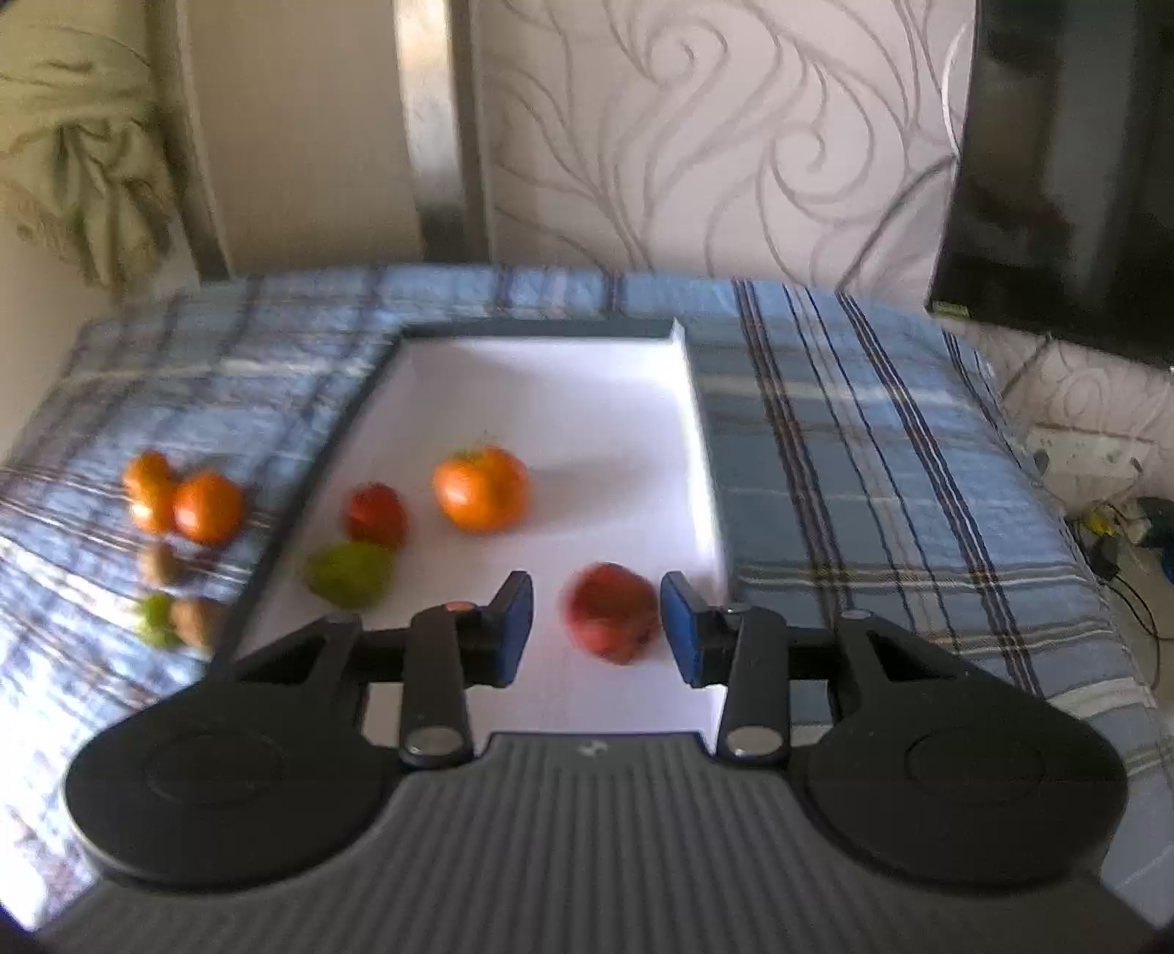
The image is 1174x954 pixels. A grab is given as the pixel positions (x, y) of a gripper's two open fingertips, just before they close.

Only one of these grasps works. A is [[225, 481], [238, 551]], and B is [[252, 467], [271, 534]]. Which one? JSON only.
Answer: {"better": "A", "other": "slips"}

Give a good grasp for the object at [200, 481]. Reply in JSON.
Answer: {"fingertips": [[194, 574], [245, 473]]}

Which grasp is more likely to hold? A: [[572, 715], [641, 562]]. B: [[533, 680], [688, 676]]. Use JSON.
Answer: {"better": "A", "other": "slips"}

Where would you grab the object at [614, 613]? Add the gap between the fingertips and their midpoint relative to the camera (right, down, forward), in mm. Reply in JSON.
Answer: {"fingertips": [[538, 631], [685, 633]], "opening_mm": 53, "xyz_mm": [6, 65, 188]}

